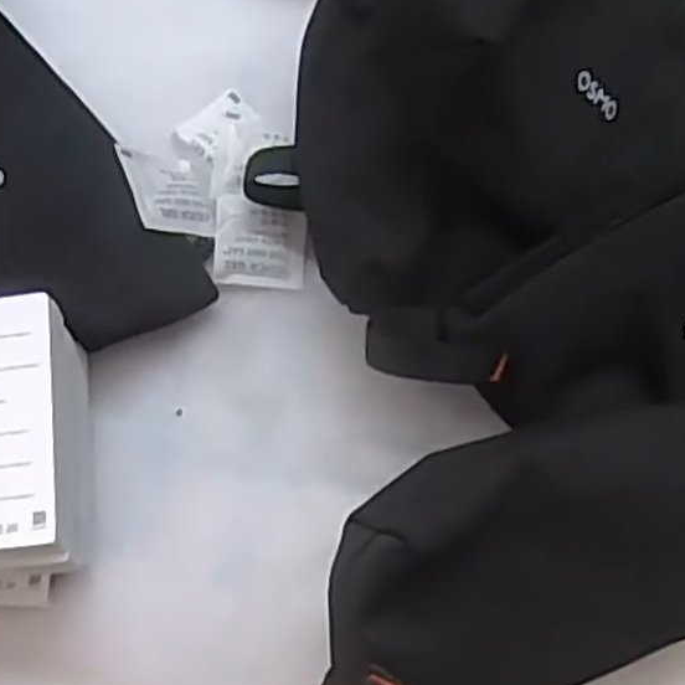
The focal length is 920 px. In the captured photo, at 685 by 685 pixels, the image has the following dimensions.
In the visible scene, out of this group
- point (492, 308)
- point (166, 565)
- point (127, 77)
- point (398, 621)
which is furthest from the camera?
point (127, 77)

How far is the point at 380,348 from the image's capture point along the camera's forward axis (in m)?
0.344

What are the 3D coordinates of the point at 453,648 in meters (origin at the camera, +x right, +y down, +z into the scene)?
(0.035, 0.098, 0.290)

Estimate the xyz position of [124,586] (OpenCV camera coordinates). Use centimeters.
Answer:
(-8.8, 9.9, 36.6)

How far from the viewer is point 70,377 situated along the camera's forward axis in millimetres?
351

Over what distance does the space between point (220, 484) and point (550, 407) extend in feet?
0.450

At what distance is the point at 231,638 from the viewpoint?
0.364 m

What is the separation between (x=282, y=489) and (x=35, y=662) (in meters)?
0.118

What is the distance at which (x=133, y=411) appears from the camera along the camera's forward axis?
381 millimetres

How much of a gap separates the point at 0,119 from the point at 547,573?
28.2 centimetres

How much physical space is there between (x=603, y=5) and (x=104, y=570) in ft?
0.950

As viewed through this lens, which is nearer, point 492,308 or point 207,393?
point 492,308

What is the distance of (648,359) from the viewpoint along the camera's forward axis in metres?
0.359

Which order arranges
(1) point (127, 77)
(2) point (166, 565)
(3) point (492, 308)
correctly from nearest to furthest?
(3) point (492, 308)
(2) point (166, 565)
(1) point (127, 77)

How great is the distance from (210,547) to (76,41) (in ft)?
0.788

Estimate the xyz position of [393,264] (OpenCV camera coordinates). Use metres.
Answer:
(0.019, -0.028, 0.340)

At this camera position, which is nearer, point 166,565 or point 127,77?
point 166,565

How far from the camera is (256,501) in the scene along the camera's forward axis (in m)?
0.378

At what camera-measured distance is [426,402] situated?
0.390 m

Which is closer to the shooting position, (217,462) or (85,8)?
(217,462)

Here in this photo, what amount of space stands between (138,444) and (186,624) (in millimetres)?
76

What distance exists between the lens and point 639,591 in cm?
33.3

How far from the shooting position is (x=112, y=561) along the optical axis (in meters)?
0.367
